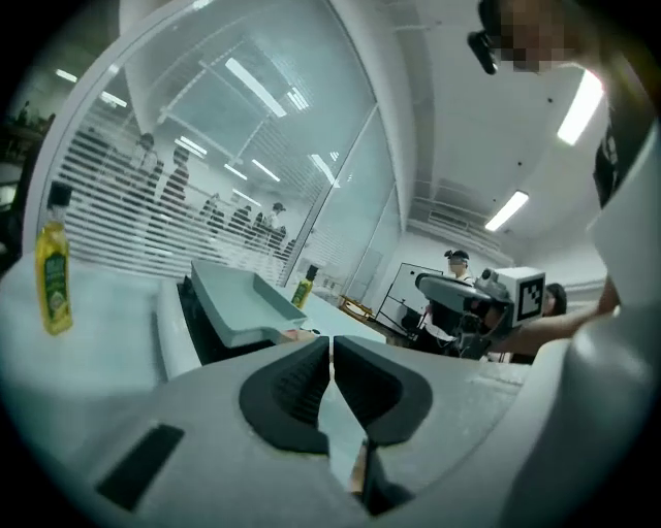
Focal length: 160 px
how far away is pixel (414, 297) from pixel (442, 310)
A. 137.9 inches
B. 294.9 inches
A.
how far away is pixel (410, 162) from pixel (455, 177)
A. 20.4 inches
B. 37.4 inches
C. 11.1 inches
B.
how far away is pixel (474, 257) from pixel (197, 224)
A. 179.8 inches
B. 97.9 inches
A.
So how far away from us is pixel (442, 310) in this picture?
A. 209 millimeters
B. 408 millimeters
A.
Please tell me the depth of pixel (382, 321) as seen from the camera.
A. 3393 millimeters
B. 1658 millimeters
A.
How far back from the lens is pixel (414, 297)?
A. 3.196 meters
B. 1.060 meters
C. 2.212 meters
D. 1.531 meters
A.
